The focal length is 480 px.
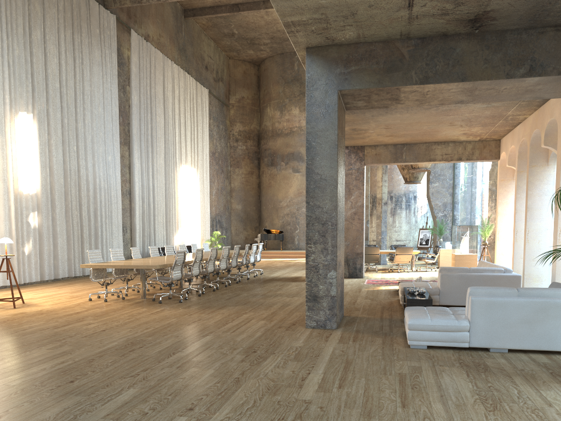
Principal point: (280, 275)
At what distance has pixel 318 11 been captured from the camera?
547 cm

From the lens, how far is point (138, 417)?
355 cm

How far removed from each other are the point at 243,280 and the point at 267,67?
19095 mm

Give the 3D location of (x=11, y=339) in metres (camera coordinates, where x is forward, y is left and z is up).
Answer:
(6.23, 3.48, -0.82)

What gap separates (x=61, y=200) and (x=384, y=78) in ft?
34.9

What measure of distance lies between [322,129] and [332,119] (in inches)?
7.2

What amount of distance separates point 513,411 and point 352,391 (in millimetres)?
1246

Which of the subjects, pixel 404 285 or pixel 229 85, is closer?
pixel 404 285

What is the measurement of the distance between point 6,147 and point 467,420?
12300mm

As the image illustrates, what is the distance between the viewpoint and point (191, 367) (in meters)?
4.87

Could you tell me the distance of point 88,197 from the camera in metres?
15.0

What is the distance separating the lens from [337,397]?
3.96 meters

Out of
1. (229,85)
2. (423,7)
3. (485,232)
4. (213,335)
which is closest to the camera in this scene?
(423,7)

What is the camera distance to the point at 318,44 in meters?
6.42

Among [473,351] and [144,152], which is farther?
[144,152]

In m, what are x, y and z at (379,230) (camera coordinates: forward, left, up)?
(20.01, -4.11, 1.88)

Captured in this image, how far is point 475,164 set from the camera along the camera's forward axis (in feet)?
90.4

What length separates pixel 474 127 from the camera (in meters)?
11.5

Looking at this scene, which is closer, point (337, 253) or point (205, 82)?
point (337, 253)

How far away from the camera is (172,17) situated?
2097 centimetres

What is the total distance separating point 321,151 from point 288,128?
2220 centimetres

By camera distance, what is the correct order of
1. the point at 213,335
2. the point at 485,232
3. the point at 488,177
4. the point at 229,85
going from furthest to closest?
the point at 488,177 → the point at 229,85 → the point at 485,232 → the point at 213,335

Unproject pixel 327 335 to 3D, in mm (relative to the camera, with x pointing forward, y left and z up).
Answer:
(6382, -621, -789)
